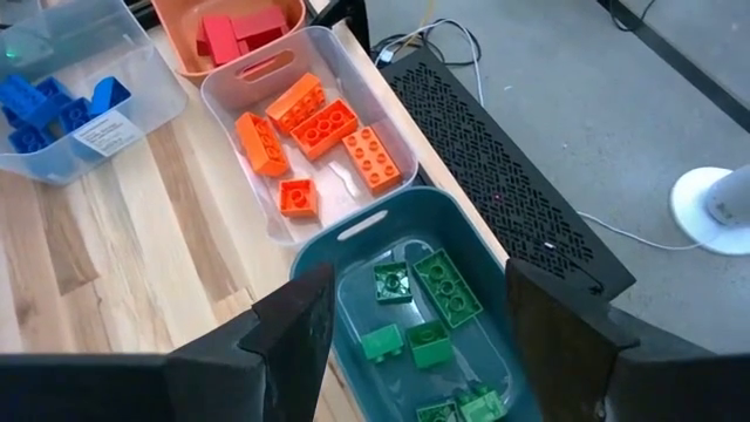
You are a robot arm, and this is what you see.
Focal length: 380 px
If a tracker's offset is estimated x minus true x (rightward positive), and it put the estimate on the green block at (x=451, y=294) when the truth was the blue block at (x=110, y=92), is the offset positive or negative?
Positive.
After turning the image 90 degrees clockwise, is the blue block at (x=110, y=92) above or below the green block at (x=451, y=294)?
Above.
